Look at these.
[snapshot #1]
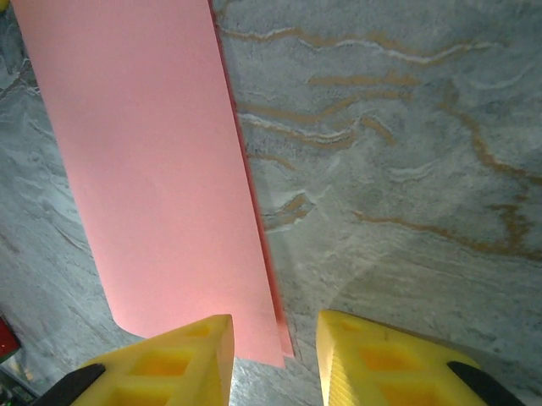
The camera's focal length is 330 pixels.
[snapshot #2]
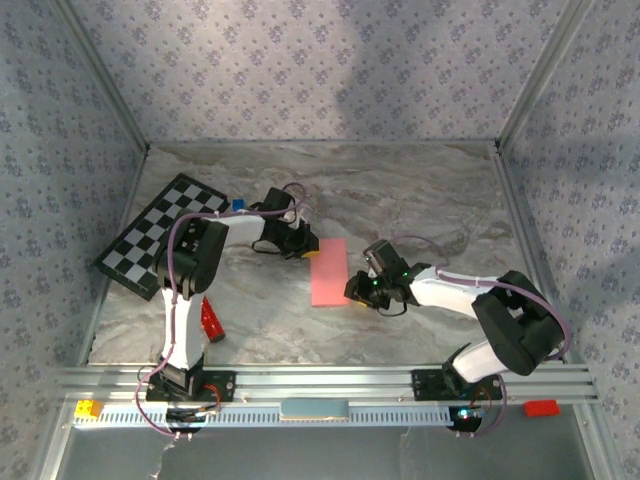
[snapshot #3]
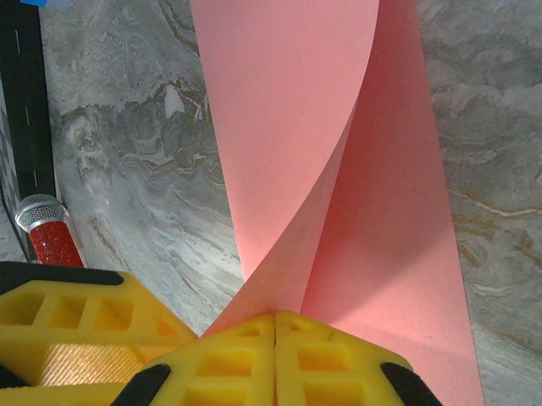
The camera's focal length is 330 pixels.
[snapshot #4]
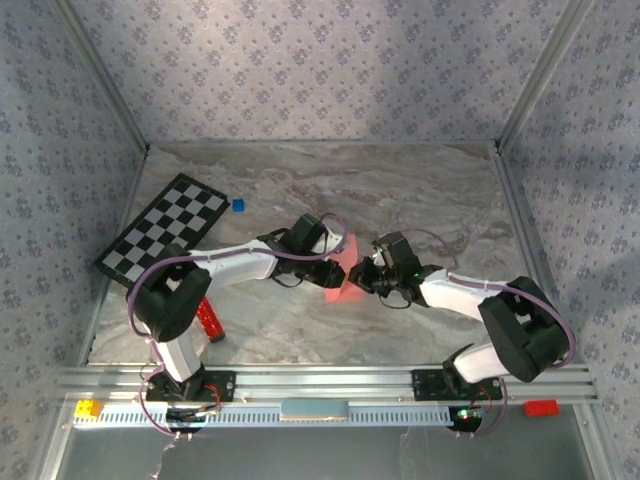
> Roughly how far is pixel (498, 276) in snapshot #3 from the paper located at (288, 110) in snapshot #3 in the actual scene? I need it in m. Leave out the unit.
0.087
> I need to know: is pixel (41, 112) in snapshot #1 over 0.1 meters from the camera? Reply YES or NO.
YES.
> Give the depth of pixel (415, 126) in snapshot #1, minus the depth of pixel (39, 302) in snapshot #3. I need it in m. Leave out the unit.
-0.033
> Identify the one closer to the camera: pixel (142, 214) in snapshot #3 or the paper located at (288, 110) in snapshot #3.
paper located at (288, 110) in snapshot #3
